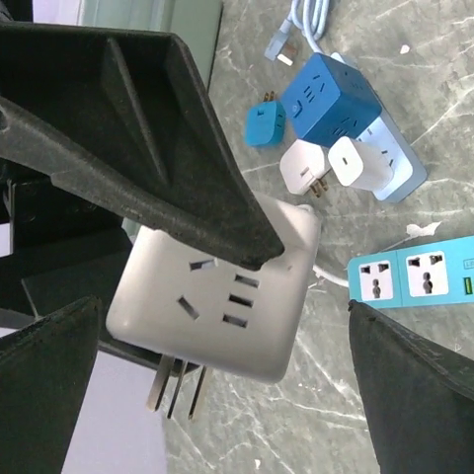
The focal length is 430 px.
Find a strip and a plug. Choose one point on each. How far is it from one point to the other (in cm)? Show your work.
Strip: pixel (452, 276), depth ≈ 32.3 cm
Plug: pixel (219, 301), depth ≈ 12.5 cm
Difference in the image plane ≈ 16.6 cm
Depth difference = 32.3 - 12.5 = 19.8 cm
Total distance = √(difference in the image plane² + depth difference²) = √(16.6² + 19.8²) = 25.8 cm
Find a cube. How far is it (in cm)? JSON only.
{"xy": [321, 97], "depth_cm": 37.2}
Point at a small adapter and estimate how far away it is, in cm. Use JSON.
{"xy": [263, 123], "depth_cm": 54.8}
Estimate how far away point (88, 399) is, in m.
0.105
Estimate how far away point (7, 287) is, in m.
0.167
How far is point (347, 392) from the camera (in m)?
0.112
